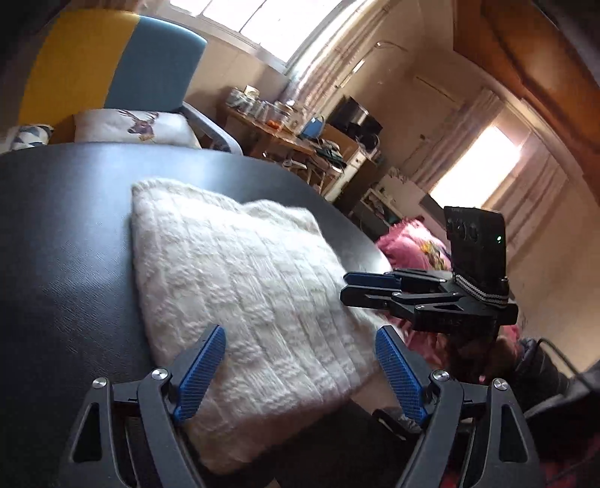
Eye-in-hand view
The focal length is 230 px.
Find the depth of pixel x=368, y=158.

2.29 m.

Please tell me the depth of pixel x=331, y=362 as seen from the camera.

0.15 m.

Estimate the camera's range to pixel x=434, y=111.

2.10 m.

